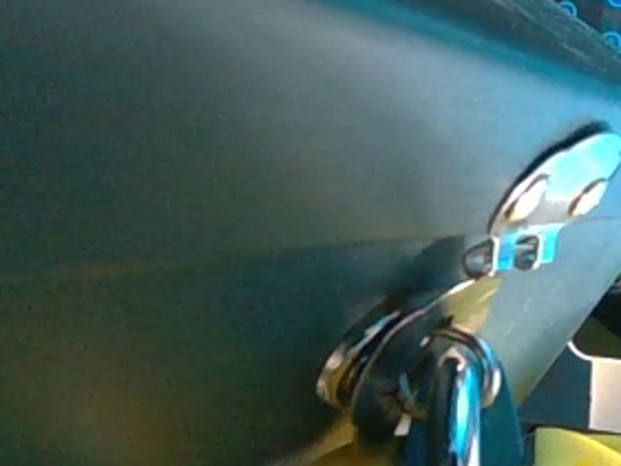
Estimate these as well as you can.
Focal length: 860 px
Give the 3D distance separating pixel x=334, y=149 and pixel x=591, y=420. I need it in centimeters.
Answer: 17.8cm
Guess how far pixel x=334, y=149 is from the lens. I need it in centimeters.
Answer: 6.8cm
How far is pixel x=469, y=316 from where the picture was taken (centimeters)?
Answer: 10.7cm
Depth estimate for pixel x=80, y=93, please. I need it in centimeters.
Answer: 5.0cm
depth from camera for pixel x=310, y=29
I need it in centimeters.
Answer: 5.8cm
i need the depth for pixel x=109, y=374
I need it in centimeters.
Answer: 6.8cm
If you measured straight from pixel x=80, y=93 to pixel x=109, y=374 with a ruler, what would you get (centimeters)?
Answer: 2.5cm
What is the depth value of pixel x=529, y=294 (centimeters)?
Answer: 12.4cm
